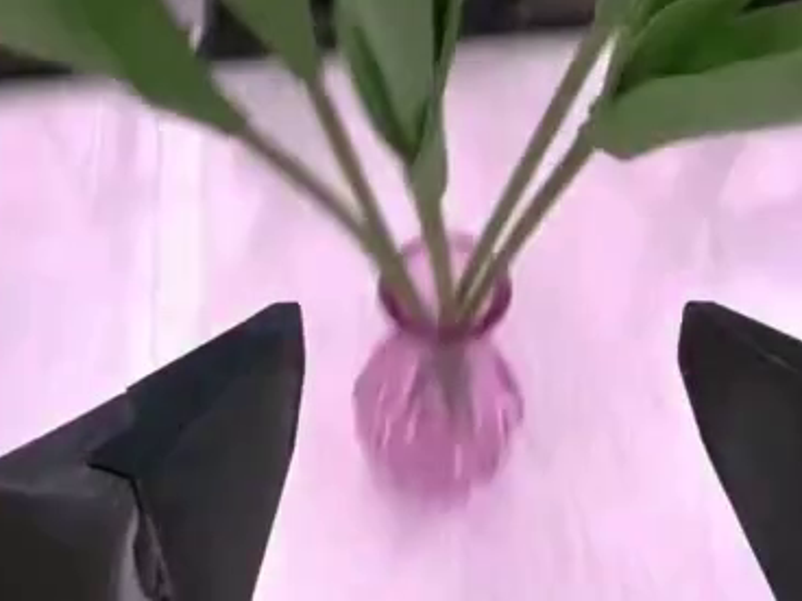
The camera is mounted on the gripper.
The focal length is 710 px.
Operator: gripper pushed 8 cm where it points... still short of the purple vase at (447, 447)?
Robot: Yes
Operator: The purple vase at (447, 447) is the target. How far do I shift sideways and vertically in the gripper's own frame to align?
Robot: 0.4 cm left / 10.4 cm down
